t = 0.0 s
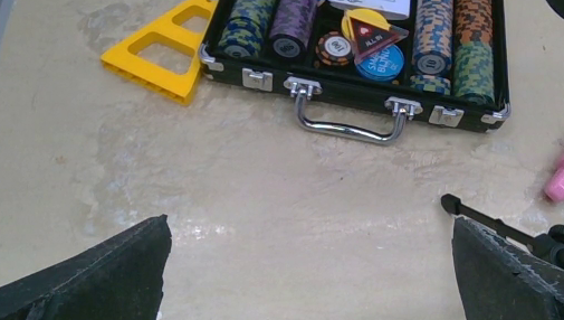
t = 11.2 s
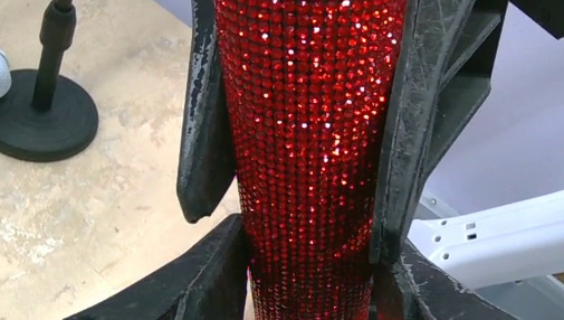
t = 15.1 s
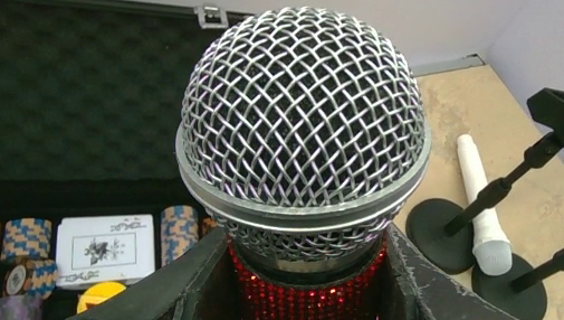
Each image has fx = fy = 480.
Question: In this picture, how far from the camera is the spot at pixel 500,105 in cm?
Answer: Approx. 82.7 cm

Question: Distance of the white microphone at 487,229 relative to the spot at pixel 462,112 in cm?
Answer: Approx. 25.8 cm

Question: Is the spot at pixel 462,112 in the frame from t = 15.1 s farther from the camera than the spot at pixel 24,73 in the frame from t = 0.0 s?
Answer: Yes

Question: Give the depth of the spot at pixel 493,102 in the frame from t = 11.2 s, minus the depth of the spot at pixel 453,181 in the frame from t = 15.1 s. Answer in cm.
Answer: -9.7 cm

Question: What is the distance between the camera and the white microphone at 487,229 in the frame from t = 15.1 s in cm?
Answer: Approx. 60.7 cm

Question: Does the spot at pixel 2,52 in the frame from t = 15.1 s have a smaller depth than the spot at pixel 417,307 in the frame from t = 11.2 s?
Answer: No

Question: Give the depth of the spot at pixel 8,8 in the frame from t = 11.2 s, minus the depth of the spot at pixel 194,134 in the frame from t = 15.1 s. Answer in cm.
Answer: 48.9 cm

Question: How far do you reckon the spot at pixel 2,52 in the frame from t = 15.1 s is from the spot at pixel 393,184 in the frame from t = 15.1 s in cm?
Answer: Approx. 44.6 cm

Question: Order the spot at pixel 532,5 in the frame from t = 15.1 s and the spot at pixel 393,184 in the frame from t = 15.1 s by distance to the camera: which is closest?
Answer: The spot at pixel 393,184 in the frame from t = 15.1 s

